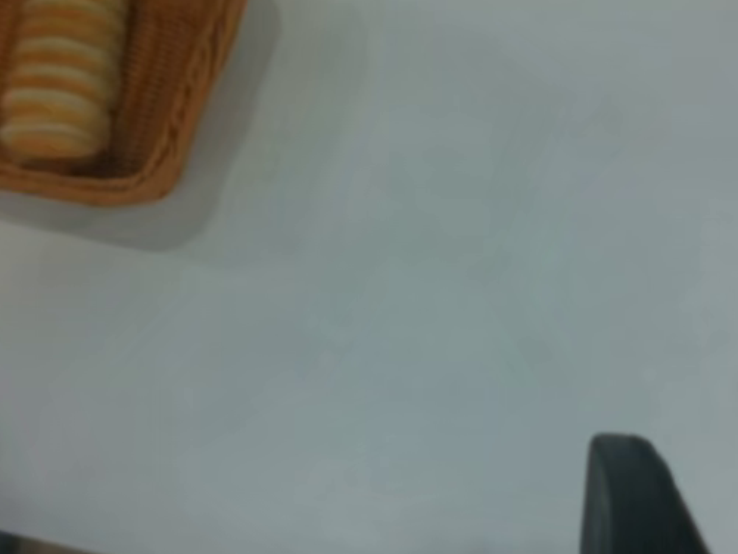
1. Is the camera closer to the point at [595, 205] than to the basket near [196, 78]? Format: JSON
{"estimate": false}
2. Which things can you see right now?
I can see a woven basket, a bread-like item, a pale surface and part of a dark gripper finger.
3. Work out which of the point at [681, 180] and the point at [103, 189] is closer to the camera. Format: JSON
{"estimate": "point at [103, 189]"}
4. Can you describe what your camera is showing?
A mostly empty pale surface is seen from above, with part of a brown woven basket holding a ridged, golden bread-like item in the upper left and a dark gripper finger at the lower right.
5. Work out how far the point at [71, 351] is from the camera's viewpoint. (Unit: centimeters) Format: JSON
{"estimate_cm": 55.6}
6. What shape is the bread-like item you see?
It is a long, rounded roll with ridges across it.
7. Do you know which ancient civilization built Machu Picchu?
The Inca
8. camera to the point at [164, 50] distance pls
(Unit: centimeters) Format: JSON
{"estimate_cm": 60.4}
